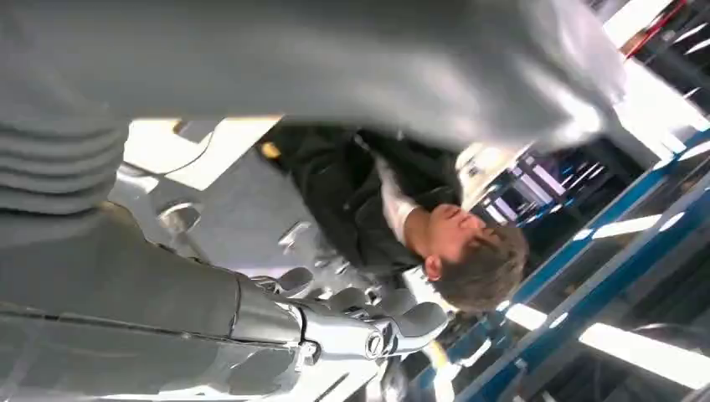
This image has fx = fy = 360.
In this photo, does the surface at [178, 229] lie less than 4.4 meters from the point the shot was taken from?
yes
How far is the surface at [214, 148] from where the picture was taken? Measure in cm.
62.0 centimeters
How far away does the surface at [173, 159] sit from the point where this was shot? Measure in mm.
576 millimeters
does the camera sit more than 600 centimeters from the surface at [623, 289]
no
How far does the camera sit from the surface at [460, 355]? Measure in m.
1.992 meters
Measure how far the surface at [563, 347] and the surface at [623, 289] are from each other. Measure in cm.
82.6 centimeters
